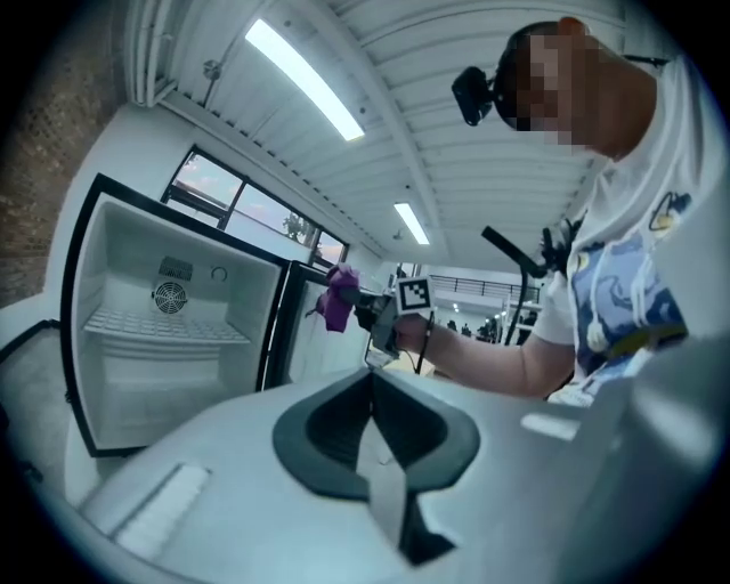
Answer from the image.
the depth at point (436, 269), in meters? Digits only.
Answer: 4.161
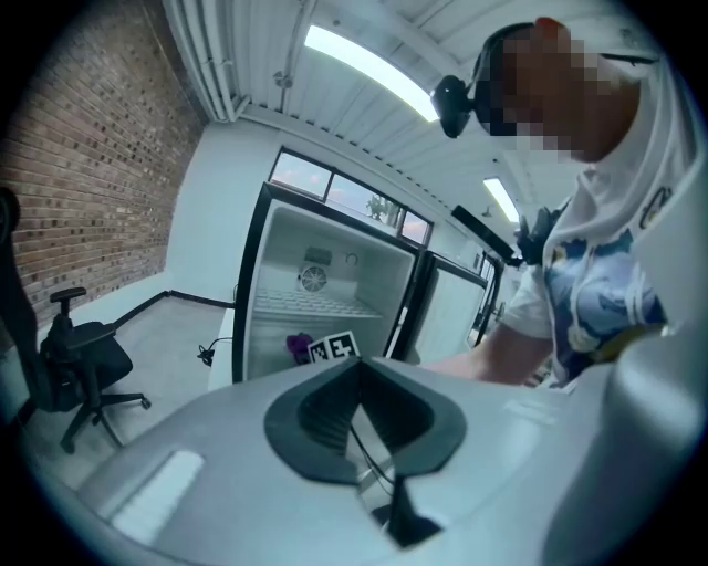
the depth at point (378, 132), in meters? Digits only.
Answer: 1.675
